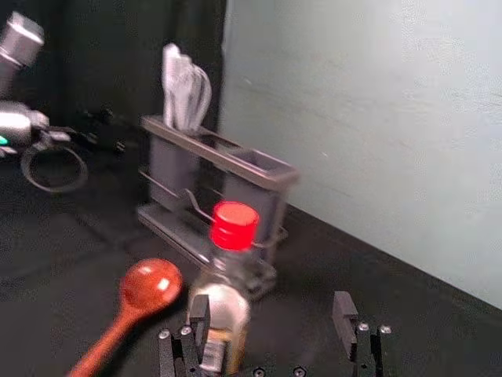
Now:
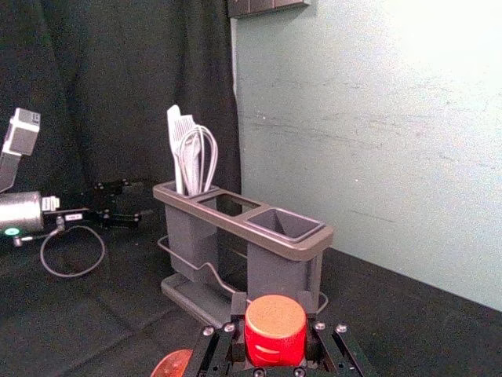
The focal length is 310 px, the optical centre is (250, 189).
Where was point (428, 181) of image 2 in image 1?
[386, 164]
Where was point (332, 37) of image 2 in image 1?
[327, 14]
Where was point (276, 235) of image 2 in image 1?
[253, 167]
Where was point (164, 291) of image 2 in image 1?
[140, 218]
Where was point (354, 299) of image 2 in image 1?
[305, 246]
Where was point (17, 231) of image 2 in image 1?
[5, 141]
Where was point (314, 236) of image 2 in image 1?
[283, 173]
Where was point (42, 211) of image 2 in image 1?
[32, 125]
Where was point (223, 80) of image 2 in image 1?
[215, 36]
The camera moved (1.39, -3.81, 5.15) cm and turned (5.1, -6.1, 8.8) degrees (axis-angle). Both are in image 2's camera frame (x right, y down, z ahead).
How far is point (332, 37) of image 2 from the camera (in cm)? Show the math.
Match in image 1: (327, 14)
Lens distortion: small
Without the rotation = (327, 14) rotated by (-5.1, 6.1, -8.8) degrees = (333, 33)
Shift in y = 33 - 37 = -4 px, too small to triangulate
Depth by eye ≈ 75.8 cm
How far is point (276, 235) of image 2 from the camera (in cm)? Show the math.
Match in image 1: (253, 167)
Lens distortion: small
Without the rotation = (253, 167) rotated by (-5.1, 6.1, -8.8) degrees = (285, 192)
Shift in y = 192 - 235 = -43 px
Pixels from centre = 192 - 189 = 3 px
Depth = (focal length * move down - pixels from centre * move ahead) / shift = (310 * (-3.81) - 3 * 5.15) / (-43) = (-1181.1 - 15.45) / (-43) = -1196.55 / (-43) = 27.8 cm
